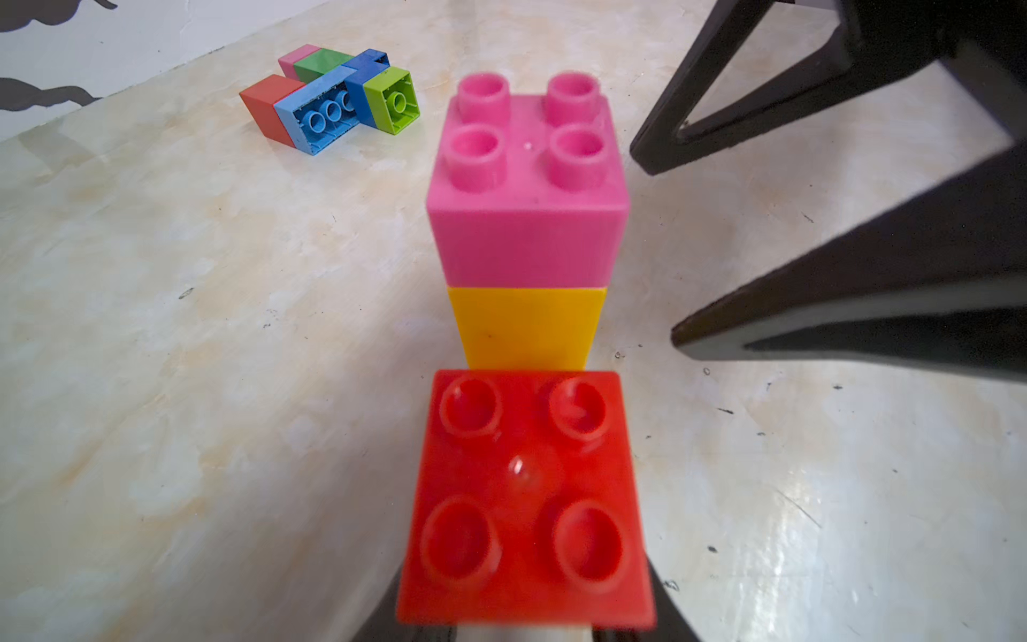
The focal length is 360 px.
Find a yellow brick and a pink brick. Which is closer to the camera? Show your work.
Yellow brick: pixel (525, 327), depth ~ 8.2 cm
Pink brick: pixel (528, 183), depth ~ 5.9 cm
Compare the depths: 5.9 < 8.2
Closer: pink brick
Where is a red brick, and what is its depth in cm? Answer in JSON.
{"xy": [525, 501], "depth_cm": 5.7}
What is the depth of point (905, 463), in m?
0.140
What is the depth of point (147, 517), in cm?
13.8
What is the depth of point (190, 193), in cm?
24.9
